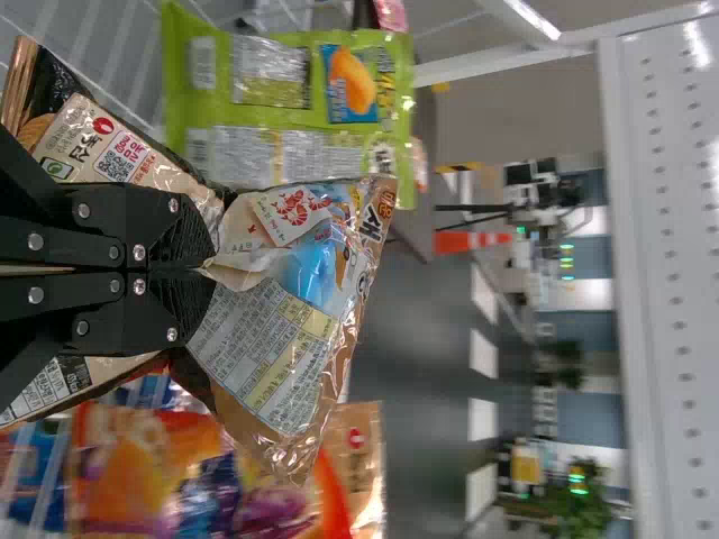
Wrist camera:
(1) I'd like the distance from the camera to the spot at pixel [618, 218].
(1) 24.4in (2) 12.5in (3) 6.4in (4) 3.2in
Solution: (2)
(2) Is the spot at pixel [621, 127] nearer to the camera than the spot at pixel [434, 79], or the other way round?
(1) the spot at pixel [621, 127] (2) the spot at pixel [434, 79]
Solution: (1)
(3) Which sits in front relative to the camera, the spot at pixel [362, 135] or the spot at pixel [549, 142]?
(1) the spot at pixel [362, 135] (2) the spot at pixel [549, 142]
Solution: (1)
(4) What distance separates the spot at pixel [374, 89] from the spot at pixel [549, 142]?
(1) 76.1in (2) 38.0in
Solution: (1)
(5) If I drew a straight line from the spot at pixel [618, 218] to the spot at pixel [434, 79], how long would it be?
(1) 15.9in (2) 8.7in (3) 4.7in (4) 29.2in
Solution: (2)
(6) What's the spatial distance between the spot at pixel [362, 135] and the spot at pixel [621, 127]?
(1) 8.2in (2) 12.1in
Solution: (1)
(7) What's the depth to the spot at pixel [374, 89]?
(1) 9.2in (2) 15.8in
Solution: (2)
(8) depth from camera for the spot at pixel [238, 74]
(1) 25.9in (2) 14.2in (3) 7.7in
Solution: (2)
